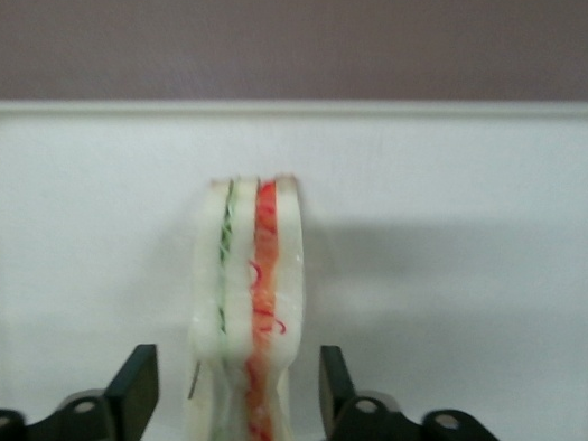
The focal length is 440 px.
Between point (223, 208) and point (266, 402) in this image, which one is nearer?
point (266, 402)

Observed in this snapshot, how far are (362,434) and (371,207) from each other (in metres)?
0.15

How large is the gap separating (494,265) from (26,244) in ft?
0.86

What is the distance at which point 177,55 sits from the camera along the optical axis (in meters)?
0.23

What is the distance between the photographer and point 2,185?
0.748 feet

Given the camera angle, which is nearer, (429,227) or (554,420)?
(429,227)

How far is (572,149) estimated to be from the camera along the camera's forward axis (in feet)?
0.80

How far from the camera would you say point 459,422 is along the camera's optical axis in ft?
0.34

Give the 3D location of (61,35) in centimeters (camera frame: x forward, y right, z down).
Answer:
(22.2, -12.3, -9.8)

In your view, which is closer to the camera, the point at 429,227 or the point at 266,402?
the point at 266,402

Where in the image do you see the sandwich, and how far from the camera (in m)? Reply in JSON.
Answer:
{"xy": [253, 285], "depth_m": 0.192}

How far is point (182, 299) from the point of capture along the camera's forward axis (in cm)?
24.2

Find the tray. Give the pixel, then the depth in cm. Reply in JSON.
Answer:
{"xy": [449, 242], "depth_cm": 24.7}

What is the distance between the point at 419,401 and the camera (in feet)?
0.85

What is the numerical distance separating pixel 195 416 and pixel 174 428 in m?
0.07

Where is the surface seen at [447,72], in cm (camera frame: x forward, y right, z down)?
(23.5, 8.1, -7.9)

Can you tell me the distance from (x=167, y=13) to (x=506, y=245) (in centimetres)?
22.3

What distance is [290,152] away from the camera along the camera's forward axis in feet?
0.77

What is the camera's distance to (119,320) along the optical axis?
0.792 ft
